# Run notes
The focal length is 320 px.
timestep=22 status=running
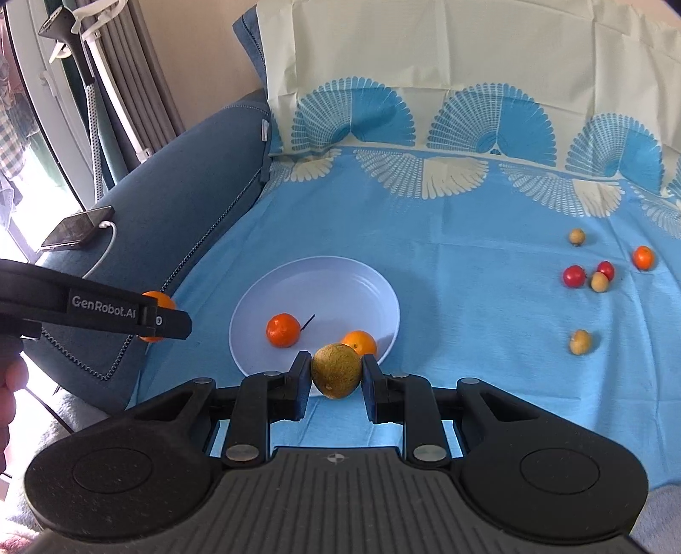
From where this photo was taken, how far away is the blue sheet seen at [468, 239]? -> The depth is 42.8 centimetres.
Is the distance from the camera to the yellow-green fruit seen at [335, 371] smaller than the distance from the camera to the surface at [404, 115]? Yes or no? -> yes
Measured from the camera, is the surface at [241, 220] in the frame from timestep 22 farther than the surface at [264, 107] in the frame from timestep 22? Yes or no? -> no
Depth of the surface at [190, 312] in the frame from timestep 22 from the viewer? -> 42.0 centimetres, roughly.
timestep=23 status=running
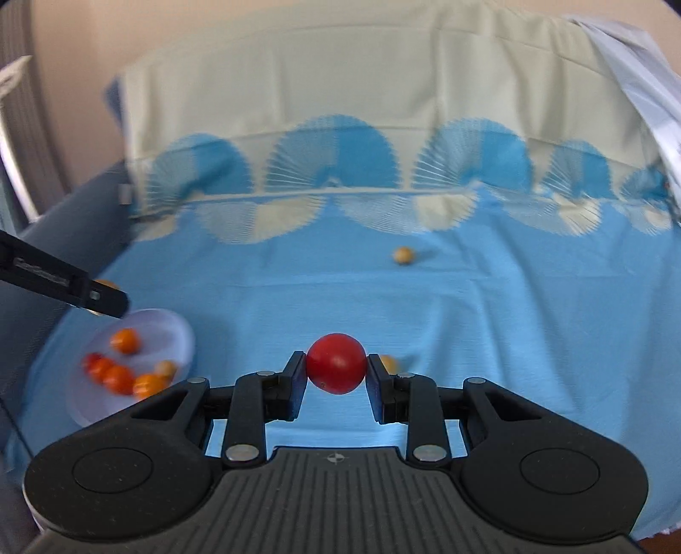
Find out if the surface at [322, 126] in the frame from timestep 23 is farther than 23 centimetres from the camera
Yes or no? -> yes
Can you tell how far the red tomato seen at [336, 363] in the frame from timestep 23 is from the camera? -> 12.7 centimetres, roughly.
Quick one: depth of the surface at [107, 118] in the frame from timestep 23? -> I'd estimate 69.2 centimetres.
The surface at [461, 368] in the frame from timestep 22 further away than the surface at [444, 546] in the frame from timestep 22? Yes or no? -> yes
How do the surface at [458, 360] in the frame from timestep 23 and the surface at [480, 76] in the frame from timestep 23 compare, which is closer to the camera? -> Looks like the surface at [458, 360] in the frame from timestep 23.
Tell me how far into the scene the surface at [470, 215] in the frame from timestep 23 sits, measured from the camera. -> About 50.8 centimetres.
